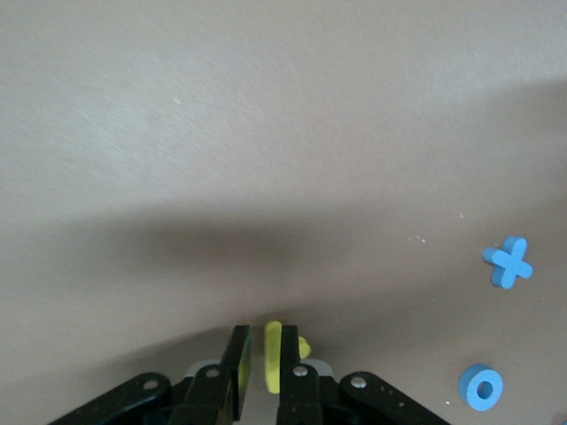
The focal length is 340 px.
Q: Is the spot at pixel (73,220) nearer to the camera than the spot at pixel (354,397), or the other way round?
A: spot at pixel (354,397)
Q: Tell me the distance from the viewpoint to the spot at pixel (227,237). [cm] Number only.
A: 15.9
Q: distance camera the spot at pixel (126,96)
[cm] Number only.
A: 14.3
